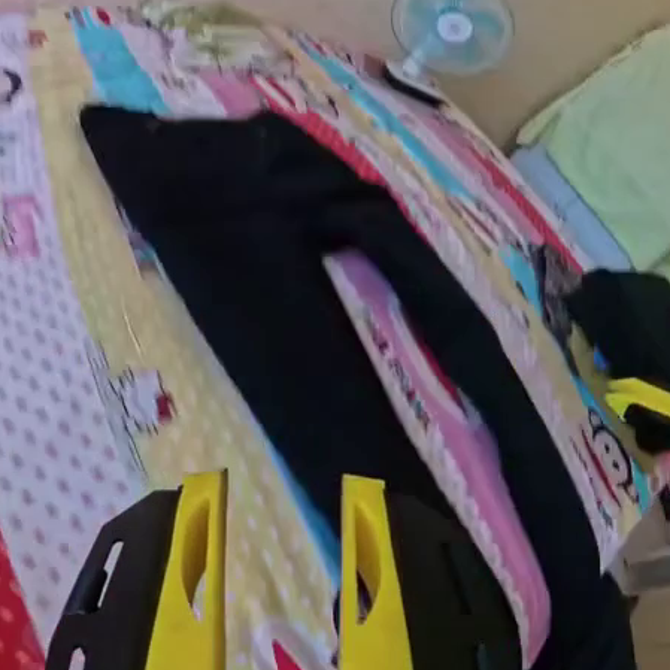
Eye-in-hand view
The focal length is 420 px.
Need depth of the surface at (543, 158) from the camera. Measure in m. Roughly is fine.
Around 1.85 meters.
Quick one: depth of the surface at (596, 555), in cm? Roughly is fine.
Around 51 centimeters.
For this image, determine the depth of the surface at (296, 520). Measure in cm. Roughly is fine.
Around 34 centimeters.
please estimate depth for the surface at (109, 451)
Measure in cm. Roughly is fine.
Around 29 centimeters.
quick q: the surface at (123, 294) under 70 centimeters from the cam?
Yes.
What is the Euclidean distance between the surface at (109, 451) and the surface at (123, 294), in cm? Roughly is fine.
Around 17 centimeters.
